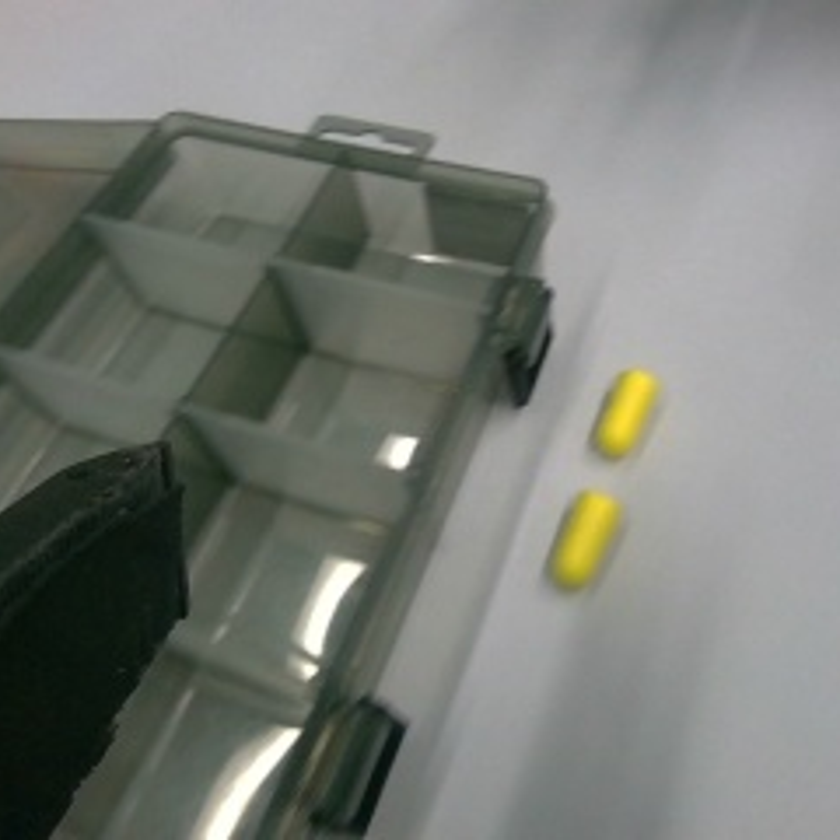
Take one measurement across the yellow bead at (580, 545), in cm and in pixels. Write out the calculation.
Physical size ≈ 2.6 cm
Endpoints: (561, 585), (606, 495)
Apparent size = sqrt((606 - 561)^2 + (585 - 495)^2) = 101 px
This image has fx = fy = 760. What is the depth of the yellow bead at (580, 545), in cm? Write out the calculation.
Depth = focal length * physical size / apparent size = 760 * 2.6 / 101 = 19.6 cm
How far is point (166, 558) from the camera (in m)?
0.081
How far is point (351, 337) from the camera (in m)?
0.225
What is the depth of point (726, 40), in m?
0.314
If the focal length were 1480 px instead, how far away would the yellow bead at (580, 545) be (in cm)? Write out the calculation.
Depth = focal length * physical size / apparent size = 1480 * 2.6 / 101 = 38.1 cm
